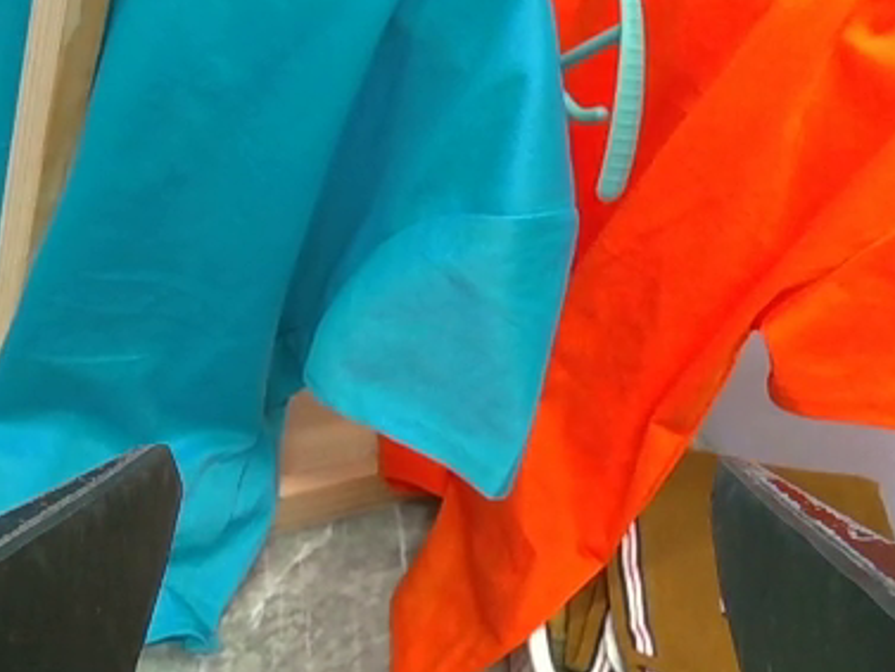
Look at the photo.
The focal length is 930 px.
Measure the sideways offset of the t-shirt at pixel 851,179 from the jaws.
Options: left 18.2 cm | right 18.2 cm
right 18.2 cm

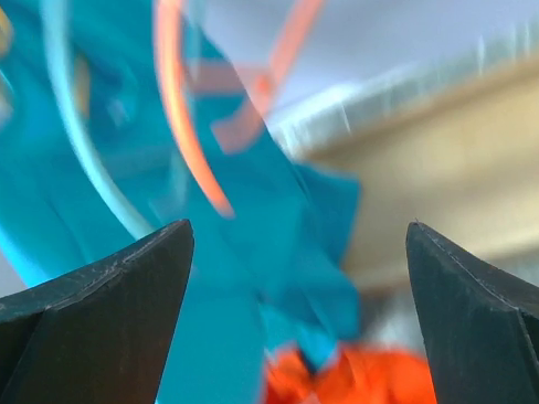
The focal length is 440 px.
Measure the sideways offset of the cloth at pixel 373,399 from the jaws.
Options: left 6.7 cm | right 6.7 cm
right 6.7 cm

